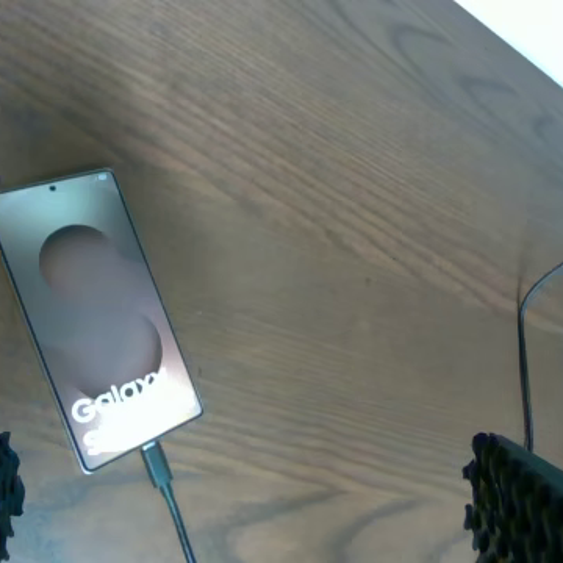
Q1. How far should you strafe to line up with the phone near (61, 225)?
A1. 110 millimetres left

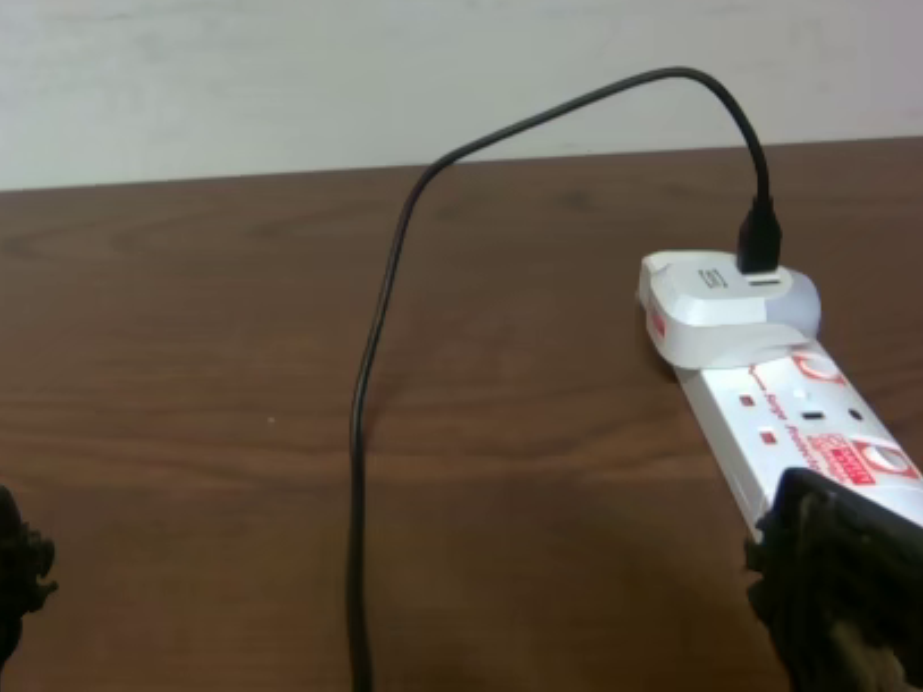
Q2. How far should you strafe to line up with the white adapter block near (785, 418)?
A2. 162 millimetres right

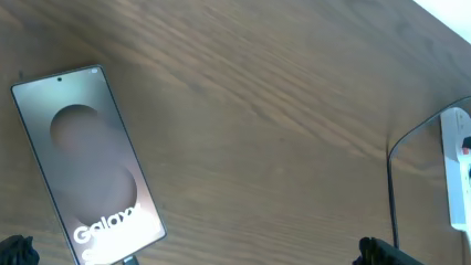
Q3. How far should you strafe to line up with the phone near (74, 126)?
A3. 107 millimetres left

